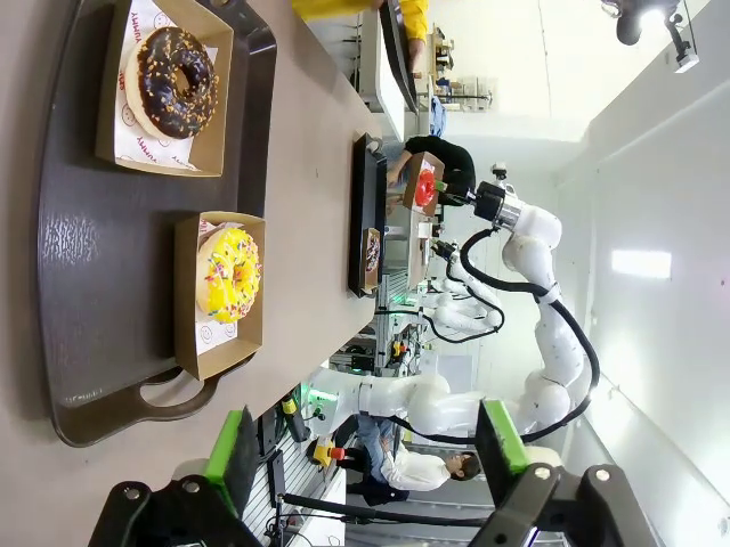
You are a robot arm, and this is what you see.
### Locate the yellow-iced donut with one point.
x=229, y=274

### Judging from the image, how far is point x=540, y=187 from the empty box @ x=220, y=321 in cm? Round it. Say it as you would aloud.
Empty box not found.

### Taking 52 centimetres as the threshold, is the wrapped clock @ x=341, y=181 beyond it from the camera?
No wrapped clock in view.

### Locate a chocolate-brown donut with one point.
x=177, y=82

